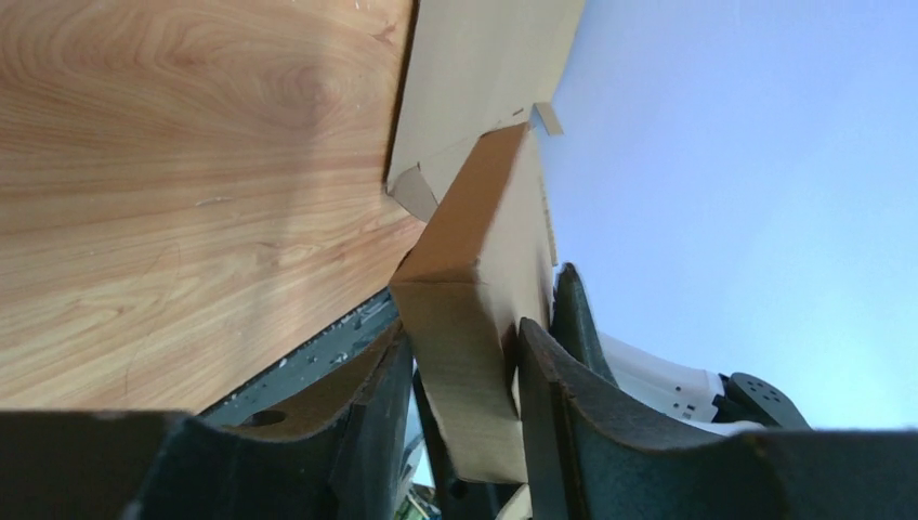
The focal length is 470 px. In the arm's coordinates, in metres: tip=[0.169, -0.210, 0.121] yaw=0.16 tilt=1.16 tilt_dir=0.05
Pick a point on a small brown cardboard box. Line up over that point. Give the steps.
Small brown cardboard box: pixel (470, 284)
Spot straight below the gripper: (173, 201)
Gap right in the picture ≈ -0.007 m, ignoring height (the point only appears right of the landing spot because of the viewpoint)
Gap up in the picture ≈ 0.037 m, ignoring height (the point only appears below the landing spot because of the viewpoint)
Picture right, in the arm's axes = (cos(yaw), sin(yaw)) = (cos(0.16), sin(0.16)) = (0.987, 0.159)
Picture up, in the arm's axes = (-sin(yaw), cos(yaw)) = (-0.159, 0.987)
Move = gap right × picture right + gap up × picture up = -0.007 × (0.987, 0.159) + 0.037 × (-0.159, 0.987) = (-0.013, 0.035) m
Goal = tip + move = (0.169, -0.210) + (-0.013, 0.035) = (0.156, -0.175) m
Length of the move = √((-0.013)² + 0.035²) = 0.037 m
Lined up before the move (within 0.02 m)? 0.037 ≥ 0.02, so no
